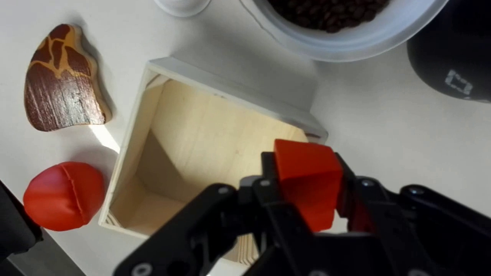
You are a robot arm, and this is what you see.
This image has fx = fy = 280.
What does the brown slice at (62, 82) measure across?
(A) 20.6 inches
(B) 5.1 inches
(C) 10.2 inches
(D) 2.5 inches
D
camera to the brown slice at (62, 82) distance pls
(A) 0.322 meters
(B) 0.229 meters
B
